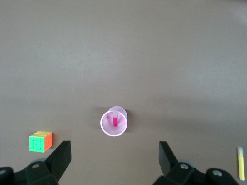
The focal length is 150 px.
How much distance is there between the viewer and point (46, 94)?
609 millimetres

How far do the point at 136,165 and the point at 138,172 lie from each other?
0.097ft

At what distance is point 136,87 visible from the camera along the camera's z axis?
0.583m

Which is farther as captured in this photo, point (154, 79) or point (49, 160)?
point (154, 79)

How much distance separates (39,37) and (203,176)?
68.4cm

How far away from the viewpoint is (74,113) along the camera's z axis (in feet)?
2.001

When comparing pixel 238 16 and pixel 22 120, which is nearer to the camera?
pixel 238 16

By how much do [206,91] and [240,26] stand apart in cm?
26.0

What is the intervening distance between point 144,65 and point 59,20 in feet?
1.241

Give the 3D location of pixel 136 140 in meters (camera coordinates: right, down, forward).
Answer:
(0.046, 0.186, 0.603)

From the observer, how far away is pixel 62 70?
0.595 meters

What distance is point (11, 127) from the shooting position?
0.631m

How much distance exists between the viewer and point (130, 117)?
0.596 m

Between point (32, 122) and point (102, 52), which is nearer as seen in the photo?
point (102, 52)

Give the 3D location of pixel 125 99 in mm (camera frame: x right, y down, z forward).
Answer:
(4, 22, 590)

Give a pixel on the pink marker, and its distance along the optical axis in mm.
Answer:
[115,119], 535 mm

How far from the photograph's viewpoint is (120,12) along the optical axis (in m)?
0.559

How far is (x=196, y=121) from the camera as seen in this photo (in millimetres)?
581
